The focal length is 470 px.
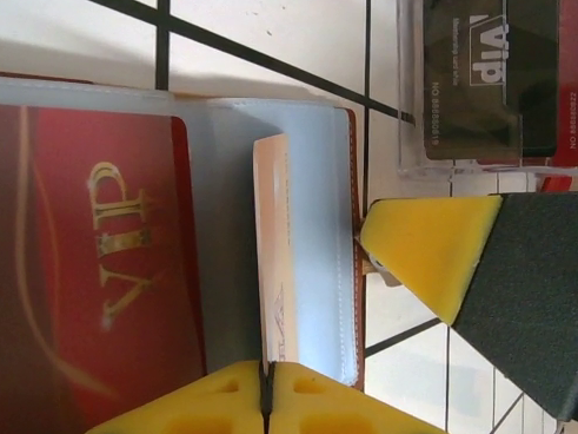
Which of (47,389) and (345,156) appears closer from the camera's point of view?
(47,389)

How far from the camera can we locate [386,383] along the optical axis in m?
0.205

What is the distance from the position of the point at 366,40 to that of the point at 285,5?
0.053 metres

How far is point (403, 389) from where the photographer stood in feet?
0.721

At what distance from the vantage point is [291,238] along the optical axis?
0.131 meters

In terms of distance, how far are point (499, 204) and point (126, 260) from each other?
0.089 metres

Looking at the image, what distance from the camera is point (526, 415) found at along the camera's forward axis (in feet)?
1.452

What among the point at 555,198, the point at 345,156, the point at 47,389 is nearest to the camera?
the point at 47,389

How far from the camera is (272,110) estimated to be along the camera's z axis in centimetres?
12.5

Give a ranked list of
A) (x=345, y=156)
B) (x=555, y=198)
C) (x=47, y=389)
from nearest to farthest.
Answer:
(x=47, y=389) → (x=555, y=198) → (x=345, y=156)

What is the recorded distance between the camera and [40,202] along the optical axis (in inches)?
2.85

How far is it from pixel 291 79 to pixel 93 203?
0.086m

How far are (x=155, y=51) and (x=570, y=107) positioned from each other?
0.208m

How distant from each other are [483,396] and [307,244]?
25.3 centimetres

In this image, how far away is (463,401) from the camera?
28.9 centimetres

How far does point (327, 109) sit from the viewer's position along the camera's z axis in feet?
0.471

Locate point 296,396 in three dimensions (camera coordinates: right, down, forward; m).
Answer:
(0.001, 0.029, 0.075)

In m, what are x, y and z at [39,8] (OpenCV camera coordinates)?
(-0.047, -0.039, 0.084)

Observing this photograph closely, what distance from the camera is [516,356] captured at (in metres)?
0.116

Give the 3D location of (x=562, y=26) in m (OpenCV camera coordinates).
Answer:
(0.129, -0.090, 0.227)

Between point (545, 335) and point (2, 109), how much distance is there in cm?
12.3

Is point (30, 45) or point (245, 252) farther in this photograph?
point (245, 252)

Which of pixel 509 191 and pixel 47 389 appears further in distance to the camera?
pixel 509 191
